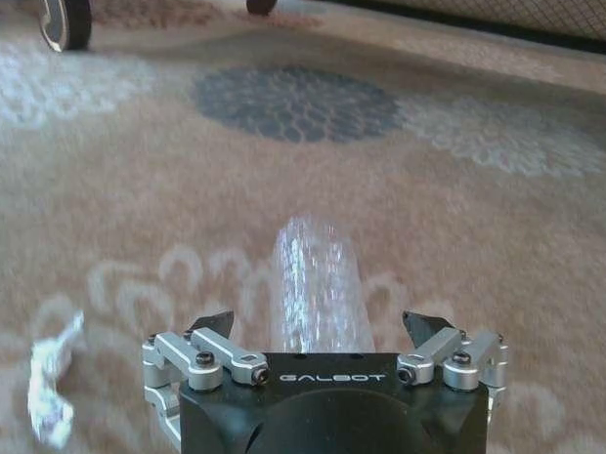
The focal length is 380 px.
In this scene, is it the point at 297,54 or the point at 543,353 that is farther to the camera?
the point at 297,54

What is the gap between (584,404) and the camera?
0.255 m

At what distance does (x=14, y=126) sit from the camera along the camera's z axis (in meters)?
0.490

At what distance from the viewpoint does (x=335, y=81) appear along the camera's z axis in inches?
30.21

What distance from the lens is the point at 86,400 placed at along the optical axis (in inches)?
8.86

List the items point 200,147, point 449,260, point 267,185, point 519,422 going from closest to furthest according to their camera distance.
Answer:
point 519,422
point 449,260
point 267,185
point 200,147

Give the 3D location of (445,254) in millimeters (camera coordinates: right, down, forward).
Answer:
(137, 26, 368)

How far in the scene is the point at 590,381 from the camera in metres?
0.271

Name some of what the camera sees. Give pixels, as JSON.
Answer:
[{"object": "blurred bottle", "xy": [321, 289]}]

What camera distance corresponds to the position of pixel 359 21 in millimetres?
1328

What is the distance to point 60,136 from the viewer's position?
0.481 meters

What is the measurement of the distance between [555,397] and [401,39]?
3.782 feet

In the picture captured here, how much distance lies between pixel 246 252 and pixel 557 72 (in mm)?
1093

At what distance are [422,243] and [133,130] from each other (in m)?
0.401

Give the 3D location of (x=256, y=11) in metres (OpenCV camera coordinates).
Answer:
(-0.153, -0.713, 1.260)

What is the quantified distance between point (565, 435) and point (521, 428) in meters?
0.027

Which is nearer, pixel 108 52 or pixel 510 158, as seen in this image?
pixel 510 158

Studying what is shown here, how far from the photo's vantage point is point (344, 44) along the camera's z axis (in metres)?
1.035
